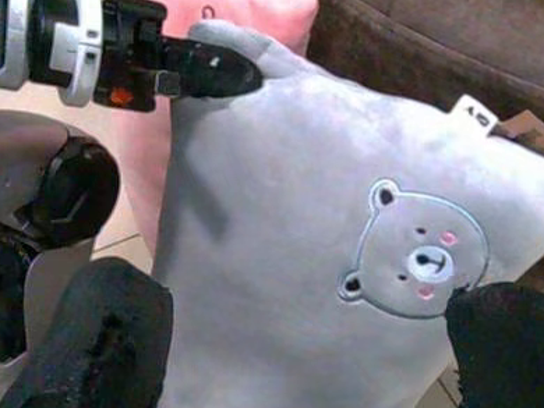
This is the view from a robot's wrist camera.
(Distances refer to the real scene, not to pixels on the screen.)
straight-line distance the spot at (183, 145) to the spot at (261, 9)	4.0 in
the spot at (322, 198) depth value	12.9 in
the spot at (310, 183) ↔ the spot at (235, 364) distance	5.6 in
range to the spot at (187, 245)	14.8 in
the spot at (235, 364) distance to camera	15.1 in
